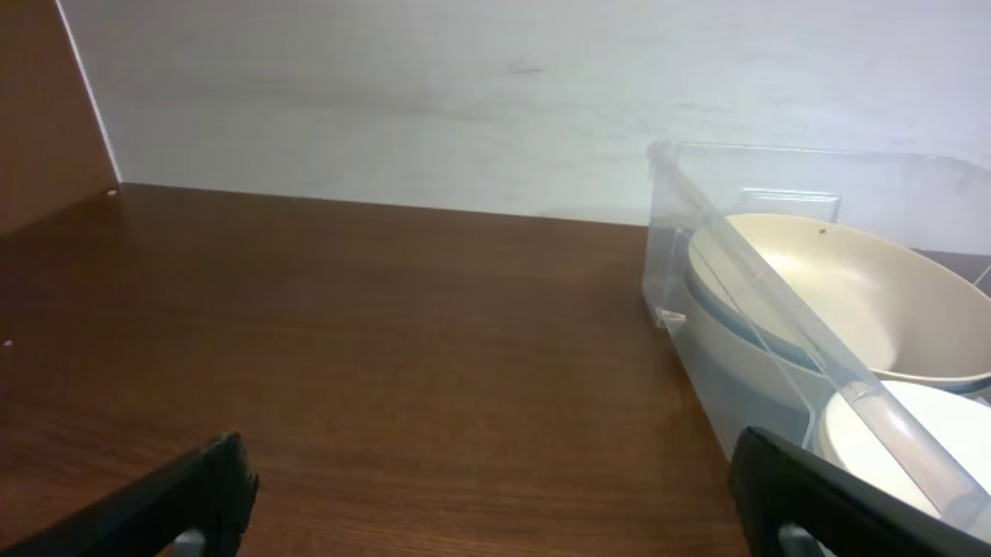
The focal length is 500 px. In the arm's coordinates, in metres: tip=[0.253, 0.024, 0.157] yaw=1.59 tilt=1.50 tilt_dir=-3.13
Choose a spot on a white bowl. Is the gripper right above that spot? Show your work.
White bowl: at (900, 308)
Spot straight below the gripper: below the picture
Offset right in the picture ≈ 0.327 m
Offset up in the picture ≈ 0.266 m
Picture right, in the arm's axes = (cos(yaw), sin(yaw)) = (cos(1.59), sin(1.59)) = (-0.019, 1.000)
Picture up, in the arm's axes = (-sin(yaw), cos(yaw)) = (-1.000, -0.019)
Move = offset right * picture right + offset up * picture up = 0.327 * (-0.019, 1.000) + 0.266 * (-1.000, -0.019) = (-0.272, 0.322) m
New position = tip + move = (0.253, 0.024) + (-0.272, 0.322) = (-0.019, 0.346) m
Length of the move = sqrt((-0.272)^2 + 0.322^2) = 0.422 m
Lined up (within 0.02 m)? 0.422 >= 0.02, so no
